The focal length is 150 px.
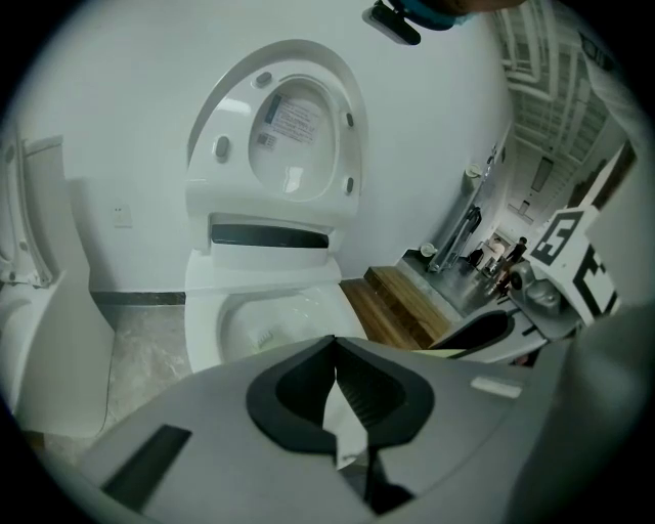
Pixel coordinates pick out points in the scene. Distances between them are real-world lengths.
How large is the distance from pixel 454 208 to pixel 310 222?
158.0 cm

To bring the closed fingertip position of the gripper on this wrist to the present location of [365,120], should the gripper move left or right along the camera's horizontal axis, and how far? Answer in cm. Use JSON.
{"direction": "right", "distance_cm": 9.8}

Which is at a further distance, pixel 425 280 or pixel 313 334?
pixel 425 280

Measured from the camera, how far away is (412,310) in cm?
90.4

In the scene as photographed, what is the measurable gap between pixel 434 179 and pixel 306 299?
1.084m

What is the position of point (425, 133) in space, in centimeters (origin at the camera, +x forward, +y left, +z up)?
(58.2, -49.6, 65.7)

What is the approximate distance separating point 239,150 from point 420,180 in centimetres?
95.9

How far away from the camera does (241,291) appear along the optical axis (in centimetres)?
32.3

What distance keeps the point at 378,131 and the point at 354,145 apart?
0.948 feet

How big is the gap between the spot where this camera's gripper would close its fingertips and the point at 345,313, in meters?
0.312

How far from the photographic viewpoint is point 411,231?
110.2cm

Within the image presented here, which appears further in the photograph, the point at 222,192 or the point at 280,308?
the point at 280,308

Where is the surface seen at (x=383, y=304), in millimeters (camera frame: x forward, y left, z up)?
(1001, -373, -299)

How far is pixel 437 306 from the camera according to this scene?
1.010m

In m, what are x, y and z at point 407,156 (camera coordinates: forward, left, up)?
(0.649, -0.403, 0.536)

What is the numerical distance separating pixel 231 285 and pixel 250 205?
0.578 feet

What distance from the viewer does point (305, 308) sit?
0.486m

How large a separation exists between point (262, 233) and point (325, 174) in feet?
0.713

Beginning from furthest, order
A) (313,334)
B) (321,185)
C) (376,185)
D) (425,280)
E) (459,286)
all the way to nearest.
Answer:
1. (459,286)
2. (425,280)
3. (376,185)
4. (313,334)
5. (321,185)

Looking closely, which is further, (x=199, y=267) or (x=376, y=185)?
(x=376, y=185)

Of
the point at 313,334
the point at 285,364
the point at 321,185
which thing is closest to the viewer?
the point at 285,364

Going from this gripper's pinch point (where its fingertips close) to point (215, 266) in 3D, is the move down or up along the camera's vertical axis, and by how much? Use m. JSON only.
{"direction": "up", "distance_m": 0.041}

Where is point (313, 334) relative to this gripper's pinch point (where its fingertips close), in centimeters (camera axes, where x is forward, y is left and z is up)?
(34.5, 5.5, -17.7)

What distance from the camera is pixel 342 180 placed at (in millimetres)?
371

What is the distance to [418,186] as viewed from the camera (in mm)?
823

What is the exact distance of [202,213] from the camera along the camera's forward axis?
0.241 metres

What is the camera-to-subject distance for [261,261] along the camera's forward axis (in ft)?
1.140
